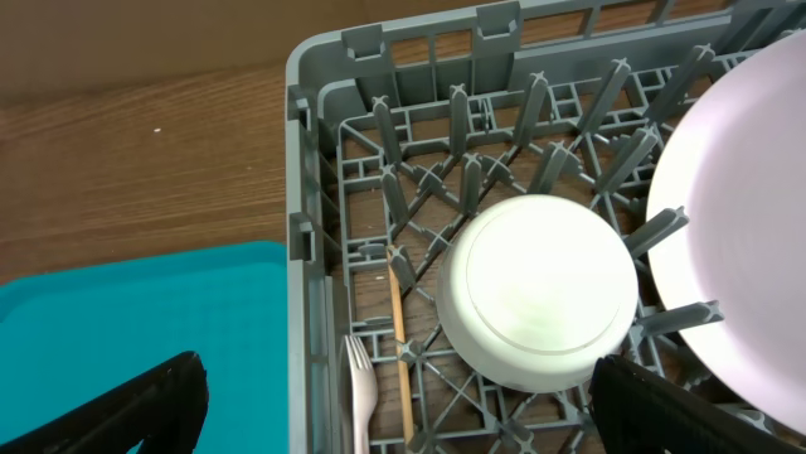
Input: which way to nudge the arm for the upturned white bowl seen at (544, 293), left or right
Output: Right.
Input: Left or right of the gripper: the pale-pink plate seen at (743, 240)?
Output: Right.
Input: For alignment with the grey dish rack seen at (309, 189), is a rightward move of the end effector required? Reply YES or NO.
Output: NO.
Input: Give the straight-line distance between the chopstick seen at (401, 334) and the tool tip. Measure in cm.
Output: Roughly 19.9 cm.
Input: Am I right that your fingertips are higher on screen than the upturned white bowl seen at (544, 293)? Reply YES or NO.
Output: NO.
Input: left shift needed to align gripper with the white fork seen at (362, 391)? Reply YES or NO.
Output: YES.
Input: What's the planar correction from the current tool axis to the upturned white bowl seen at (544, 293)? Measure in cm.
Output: 7.5 cm to the right / 5.0 cm down.
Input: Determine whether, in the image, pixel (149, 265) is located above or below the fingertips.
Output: Above.
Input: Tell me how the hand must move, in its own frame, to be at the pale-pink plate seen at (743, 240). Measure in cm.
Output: 20.0 cm to the right / 3.5 cm down / 14.1 cm forward.
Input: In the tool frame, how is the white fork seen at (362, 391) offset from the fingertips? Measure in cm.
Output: 2.5 cm to the left / 13.5 cm down / 12.2 cm forward.
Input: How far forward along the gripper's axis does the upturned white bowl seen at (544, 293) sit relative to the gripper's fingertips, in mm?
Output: Roughly 108 mm.
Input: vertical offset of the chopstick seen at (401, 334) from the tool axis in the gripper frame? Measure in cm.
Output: 11.9 cm down.
